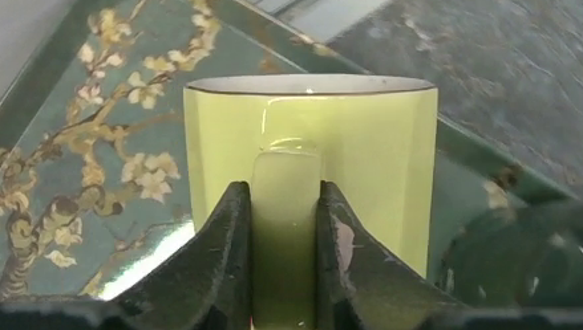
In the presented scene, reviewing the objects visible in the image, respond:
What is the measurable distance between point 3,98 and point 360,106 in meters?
0.184

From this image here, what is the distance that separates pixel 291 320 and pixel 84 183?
172 millimetres

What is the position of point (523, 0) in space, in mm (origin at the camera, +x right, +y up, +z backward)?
(122, 86, -294)

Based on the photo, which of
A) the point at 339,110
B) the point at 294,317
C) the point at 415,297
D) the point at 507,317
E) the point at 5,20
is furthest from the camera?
the point at 5,20

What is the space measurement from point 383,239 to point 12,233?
0.614 feet

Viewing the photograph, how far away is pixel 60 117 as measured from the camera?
0.899 feet

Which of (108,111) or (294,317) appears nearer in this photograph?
(294,317)

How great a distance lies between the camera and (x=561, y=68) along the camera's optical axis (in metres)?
0.293

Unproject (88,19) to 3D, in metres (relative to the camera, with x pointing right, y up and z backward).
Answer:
(-0.099, 0.071, -0.274)

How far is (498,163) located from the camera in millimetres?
273

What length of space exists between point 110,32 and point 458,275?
199 mm

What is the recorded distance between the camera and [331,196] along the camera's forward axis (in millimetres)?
134

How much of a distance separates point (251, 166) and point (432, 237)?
0.481ft

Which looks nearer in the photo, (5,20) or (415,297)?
(415,297)

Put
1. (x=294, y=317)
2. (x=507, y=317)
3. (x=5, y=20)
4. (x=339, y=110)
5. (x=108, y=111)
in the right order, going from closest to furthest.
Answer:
(x=507, y=317)
(x=294, y=317)
(x=339, y=110)
(x=5, y=20)
(x=108, y=111)

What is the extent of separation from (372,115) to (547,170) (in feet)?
0.562

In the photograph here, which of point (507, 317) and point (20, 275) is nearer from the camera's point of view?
point (507, 317)

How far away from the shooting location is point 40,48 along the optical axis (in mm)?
263

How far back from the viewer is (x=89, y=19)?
0.899 feet

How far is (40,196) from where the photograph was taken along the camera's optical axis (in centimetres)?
27.0

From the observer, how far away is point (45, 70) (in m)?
0.269

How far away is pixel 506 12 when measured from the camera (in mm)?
294

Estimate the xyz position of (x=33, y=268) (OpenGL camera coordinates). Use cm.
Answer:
(-11.9, -4.7, -26.8)
